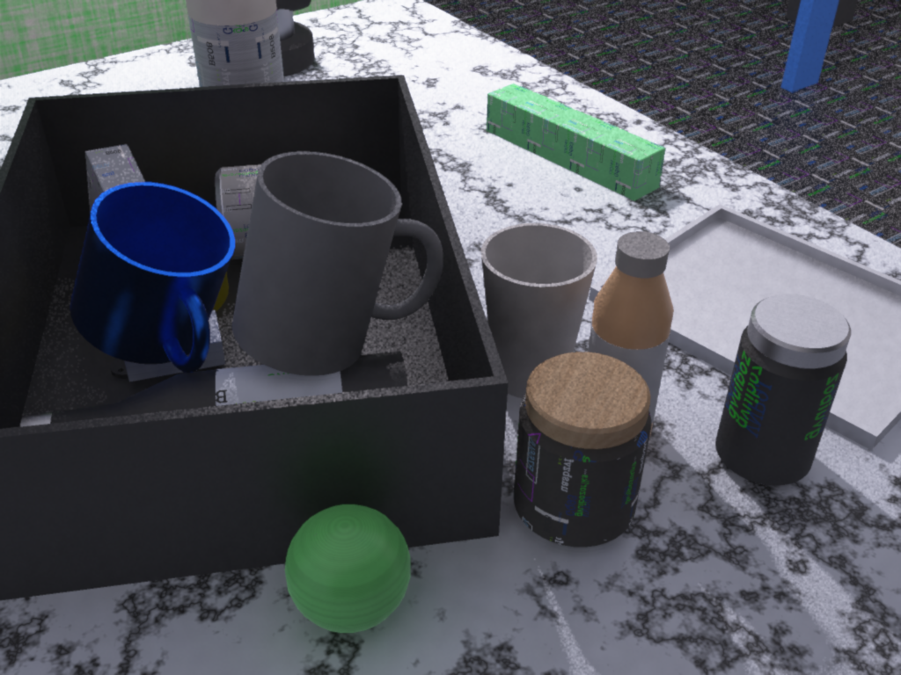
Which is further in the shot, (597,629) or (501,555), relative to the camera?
(501,555)

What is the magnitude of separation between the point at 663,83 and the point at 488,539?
8.771 feet

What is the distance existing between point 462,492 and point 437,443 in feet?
0.142

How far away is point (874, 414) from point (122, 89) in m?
0.834

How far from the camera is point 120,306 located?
590 mm

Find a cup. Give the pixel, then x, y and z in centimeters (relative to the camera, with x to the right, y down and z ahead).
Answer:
(535, 308), at (5.4, -1.8, 61.4)

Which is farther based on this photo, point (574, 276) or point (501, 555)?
point (574, 276)

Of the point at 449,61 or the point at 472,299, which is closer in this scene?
the point at 472,299

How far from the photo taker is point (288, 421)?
494 mm

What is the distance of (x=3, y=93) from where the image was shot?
1059 millimetres

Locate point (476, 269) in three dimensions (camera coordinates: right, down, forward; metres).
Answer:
(0.021, -0.056, 0.799)

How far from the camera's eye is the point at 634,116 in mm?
1029

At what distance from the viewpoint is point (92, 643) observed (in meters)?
0.517

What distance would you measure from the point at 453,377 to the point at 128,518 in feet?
0.766

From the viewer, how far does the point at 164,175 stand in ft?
2.707

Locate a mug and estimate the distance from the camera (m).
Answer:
(141, 295), 0.583 m

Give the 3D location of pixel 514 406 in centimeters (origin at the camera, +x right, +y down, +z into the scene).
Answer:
(4.4, 4.7, 66.8)

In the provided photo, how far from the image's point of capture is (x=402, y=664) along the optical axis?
50.8 centimetres

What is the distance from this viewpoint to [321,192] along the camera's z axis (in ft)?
1.964
